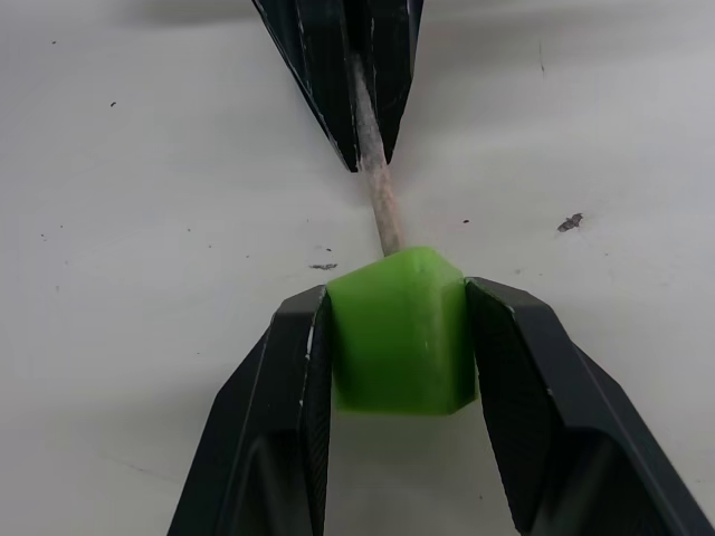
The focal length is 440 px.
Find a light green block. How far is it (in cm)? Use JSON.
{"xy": [400, 329], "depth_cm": 8.0}
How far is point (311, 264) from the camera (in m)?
0.11
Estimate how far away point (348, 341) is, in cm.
8.6
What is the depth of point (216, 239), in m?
0.11
